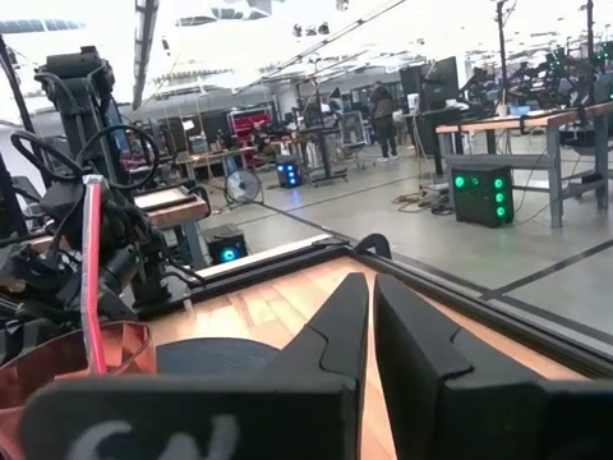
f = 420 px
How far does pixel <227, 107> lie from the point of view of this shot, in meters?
5.33 m.
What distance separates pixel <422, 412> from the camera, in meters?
0.07 m.
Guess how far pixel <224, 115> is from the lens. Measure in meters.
5.25 m.
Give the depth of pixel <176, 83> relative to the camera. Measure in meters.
5.12 m.
